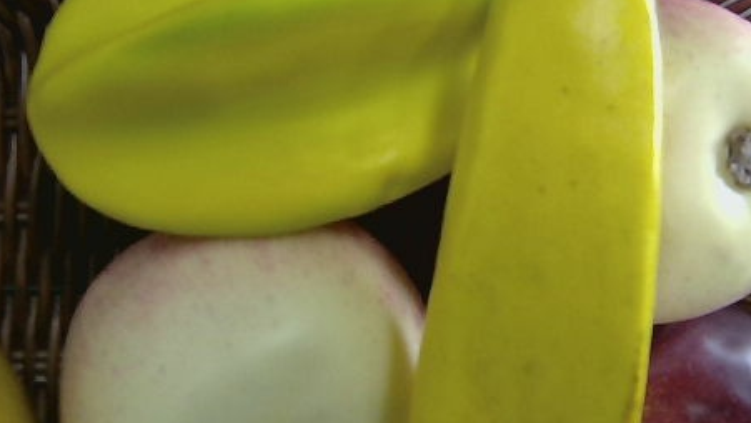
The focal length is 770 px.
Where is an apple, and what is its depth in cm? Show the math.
Pixel: (745, 125)
Opposite edges: (741, 297), (743, 19)
Apparent size = √((743 - 741)² + (297 - 19)²) = 278 px
Real size ≈ 6.2 cm
Depth = focal length × real size / apparent size = 770 × 6.2 / 278 = 17.2 cm
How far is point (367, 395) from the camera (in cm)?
14.5
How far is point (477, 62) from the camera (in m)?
0.15
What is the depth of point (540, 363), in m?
0.12
